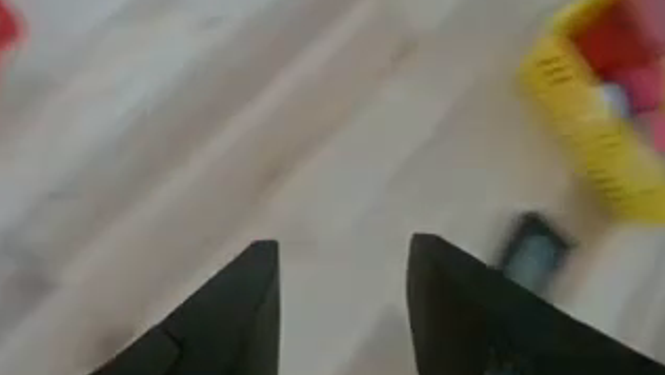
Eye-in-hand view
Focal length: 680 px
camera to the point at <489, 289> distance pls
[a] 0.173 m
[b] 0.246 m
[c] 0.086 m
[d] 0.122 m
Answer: c
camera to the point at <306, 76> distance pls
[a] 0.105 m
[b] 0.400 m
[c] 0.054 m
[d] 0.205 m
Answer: b
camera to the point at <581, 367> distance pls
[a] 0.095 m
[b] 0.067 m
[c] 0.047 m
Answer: b
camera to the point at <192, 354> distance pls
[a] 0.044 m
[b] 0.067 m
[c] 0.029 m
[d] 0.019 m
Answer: b
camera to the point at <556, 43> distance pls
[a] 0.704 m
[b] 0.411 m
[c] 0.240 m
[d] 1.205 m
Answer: b
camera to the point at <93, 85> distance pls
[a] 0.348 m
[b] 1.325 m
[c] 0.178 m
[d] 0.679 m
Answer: a
